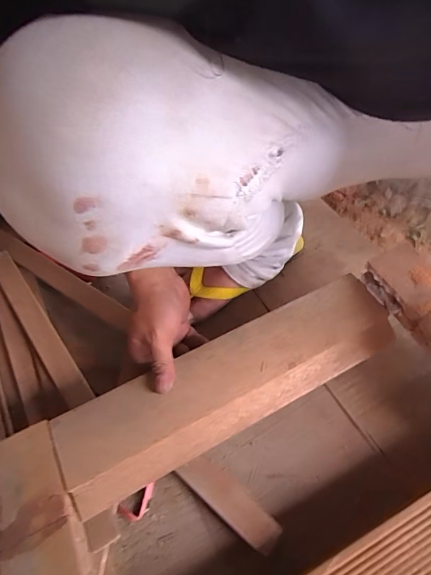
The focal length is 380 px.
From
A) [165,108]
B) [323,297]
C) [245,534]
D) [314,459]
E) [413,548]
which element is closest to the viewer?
[165,108]

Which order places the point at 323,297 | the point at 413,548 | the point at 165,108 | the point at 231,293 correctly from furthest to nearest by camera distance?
1. the point at 231,293
2. the point at 323,297
3. the point at 413,548
4. the point at 165,108

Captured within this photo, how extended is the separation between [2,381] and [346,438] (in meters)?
0.41

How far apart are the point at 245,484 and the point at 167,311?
0.654 ft

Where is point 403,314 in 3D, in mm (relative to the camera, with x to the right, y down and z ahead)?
(213, 31, 433)

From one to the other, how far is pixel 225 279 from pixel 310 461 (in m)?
0.24

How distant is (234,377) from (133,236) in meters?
0.24

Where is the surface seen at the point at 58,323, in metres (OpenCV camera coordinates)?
(-0.216, 0.050, 0.525)

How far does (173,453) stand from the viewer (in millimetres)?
376

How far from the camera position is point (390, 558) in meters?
0.33

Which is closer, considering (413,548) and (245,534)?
(413,548)

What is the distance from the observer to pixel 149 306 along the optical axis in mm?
398

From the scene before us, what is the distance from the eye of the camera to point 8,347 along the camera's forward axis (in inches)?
19.36

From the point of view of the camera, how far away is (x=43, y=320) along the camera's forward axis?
1.678 ft

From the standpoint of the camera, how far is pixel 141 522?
1.288 ft

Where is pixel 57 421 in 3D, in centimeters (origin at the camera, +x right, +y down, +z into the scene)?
(-15.6, 13.2, 37.8)

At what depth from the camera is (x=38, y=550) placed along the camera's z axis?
0.32 m

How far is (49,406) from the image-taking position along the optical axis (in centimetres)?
44.1

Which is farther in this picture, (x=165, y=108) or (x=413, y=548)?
(x=413, y=548)

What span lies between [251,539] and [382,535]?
0.389 feet

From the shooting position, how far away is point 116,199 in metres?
0.17

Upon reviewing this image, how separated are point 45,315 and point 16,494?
23.8 cm
